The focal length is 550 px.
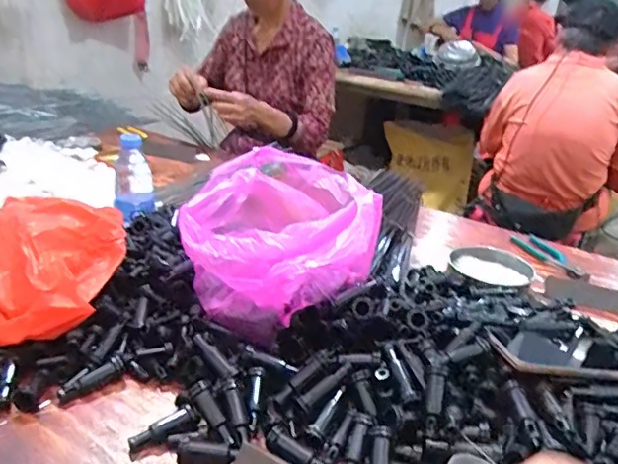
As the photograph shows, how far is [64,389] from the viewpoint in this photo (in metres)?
0.561

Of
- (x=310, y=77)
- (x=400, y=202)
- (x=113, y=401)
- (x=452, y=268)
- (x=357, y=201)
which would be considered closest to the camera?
(x=113, y=401)

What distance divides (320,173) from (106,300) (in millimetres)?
345

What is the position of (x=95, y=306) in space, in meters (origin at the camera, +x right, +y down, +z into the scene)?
(-0.241, 0.084, 0.618)

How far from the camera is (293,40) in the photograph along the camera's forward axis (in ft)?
5.028

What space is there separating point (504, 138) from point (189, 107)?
0.934 meters

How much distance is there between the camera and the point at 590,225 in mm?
1618

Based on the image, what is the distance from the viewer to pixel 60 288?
0.589 meters

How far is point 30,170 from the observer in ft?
3.498

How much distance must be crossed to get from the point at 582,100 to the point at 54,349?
1.454 m

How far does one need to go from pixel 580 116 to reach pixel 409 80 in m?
1.028

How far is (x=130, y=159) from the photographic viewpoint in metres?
0.874

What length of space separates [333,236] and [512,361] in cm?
22.4

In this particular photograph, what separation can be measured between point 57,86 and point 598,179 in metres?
1.645

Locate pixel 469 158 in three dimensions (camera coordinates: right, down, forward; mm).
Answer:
(752, -345, 2568)

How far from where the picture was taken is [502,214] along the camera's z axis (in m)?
1.682

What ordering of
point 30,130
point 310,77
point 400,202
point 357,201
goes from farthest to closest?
1. point 310,77
2. point 30,130
3. point 400,202
4. point 357,201

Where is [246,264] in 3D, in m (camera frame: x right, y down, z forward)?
(-0.066, 0.034, 0.581)

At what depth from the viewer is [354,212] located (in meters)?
0.638

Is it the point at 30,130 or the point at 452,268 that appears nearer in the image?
the point at 452,268

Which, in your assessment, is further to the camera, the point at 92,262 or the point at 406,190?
the point at 406,190

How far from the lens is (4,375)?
0.556 meters
